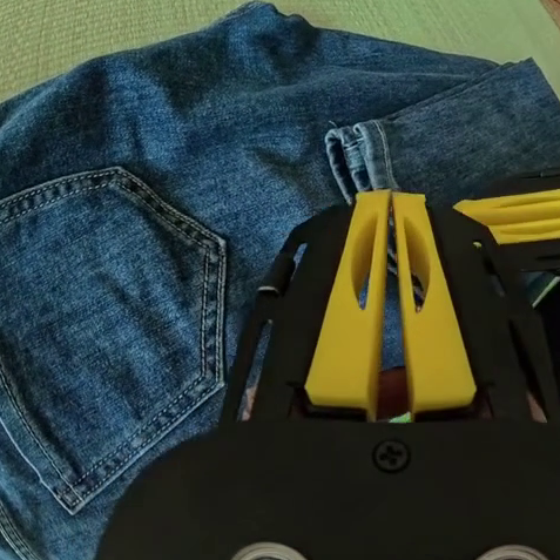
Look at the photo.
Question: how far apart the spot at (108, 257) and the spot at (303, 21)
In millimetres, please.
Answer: 285

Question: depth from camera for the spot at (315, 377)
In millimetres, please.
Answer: 73

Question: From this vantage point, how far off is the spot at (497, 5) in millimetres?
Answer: 417

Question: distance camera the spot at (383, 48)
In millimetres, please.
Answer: 318

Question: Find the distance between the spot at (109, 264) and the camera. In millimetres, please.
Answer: 236

